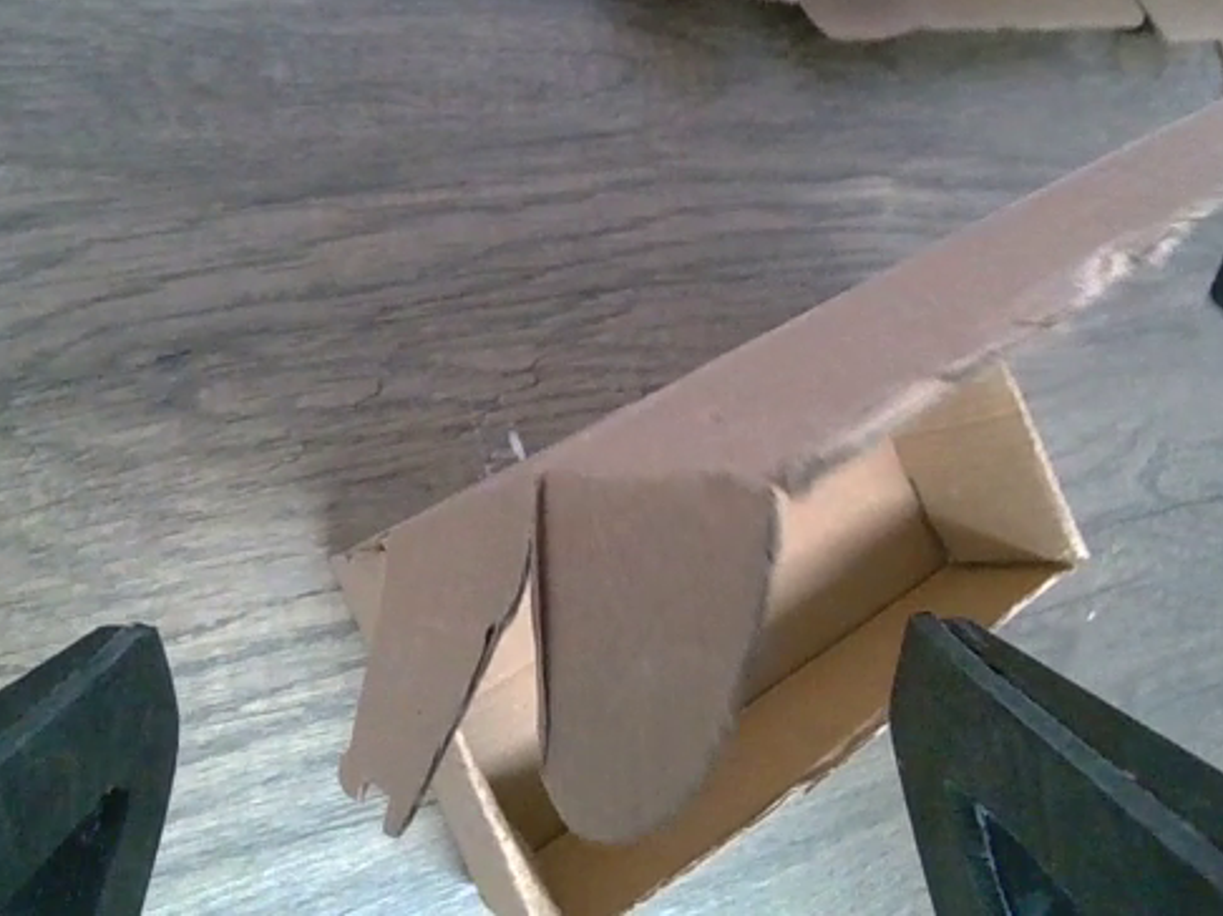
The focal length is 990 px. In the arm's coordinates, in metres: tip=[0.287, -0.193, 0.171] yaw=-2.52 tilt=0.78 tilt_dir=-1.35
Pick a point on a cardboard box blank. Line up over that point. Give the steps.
Cardboard box blank: at (947, 519)
Spot straight below the gripper: (298, 632)
Error right in the picture ≈ 0.192 m
Error up in the picture ≈ 0.030 m
Picture right, in the arm's axes = (cos(yaw), sin(yaw)) = (cos(-2.52), sin(-2.52)) = (-0.813, -0.582)
Picture up, in the arm's axes = (-sin(yaw), cos(yaw)) = (0.582, -0.813)
Move = error right × picture right + error up × picture up = 0.192 × (-0.813, -0.582) + 0.030 × (0.582, -0.813) = (-0.139, -0.136) m
Target = tip + move = (0.287, -0.193) + (-0.139, -0.136) = (0.148, -0.329) m
Distance to move = √((-0.139)² + (-0.136)²) = 0.194 m
Lined up before moving (within 0.02 m)? 0.194 ≥ 0.02, so no
